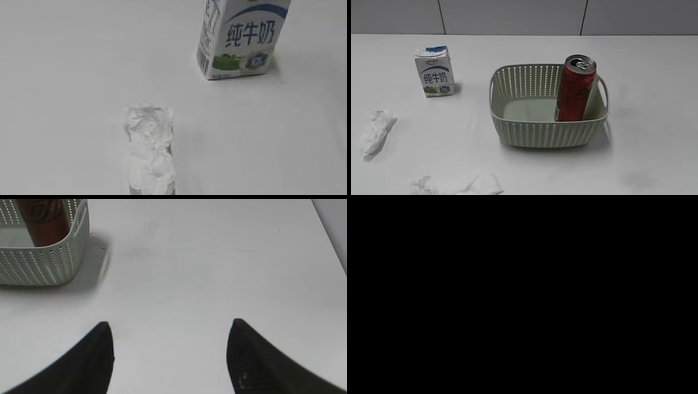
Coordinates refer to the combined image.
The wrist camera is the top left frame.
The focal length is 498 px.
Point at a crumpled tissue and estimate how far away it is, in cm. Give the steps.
Position in the image: (148, 152)
Edge pixels: (127, 159), (172, 157)
Span in the image = √((172 - 127)² + (159 - 157)²) = 45 px
True span ≈ 3.7 cm
Depth = focal length × true span / span in the image = 498 × 3.7 / 45 = 40.9 cm
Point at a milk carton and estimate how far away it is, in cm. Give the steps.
Position in the image: (244, 19)
Edge pixels: (205, 8), (282, 27)
Span in the image = √((282 - 205)² + (27 - 8)²) = 79 px
True span ≈ 7.3 cm
Depth = focal length × true span / span in the image = 498 × 7.3 / 79 = 46.0 cm
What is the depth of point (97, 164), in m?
0.427
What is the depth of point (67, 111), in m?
0.466
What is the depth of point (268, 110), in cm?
46.8
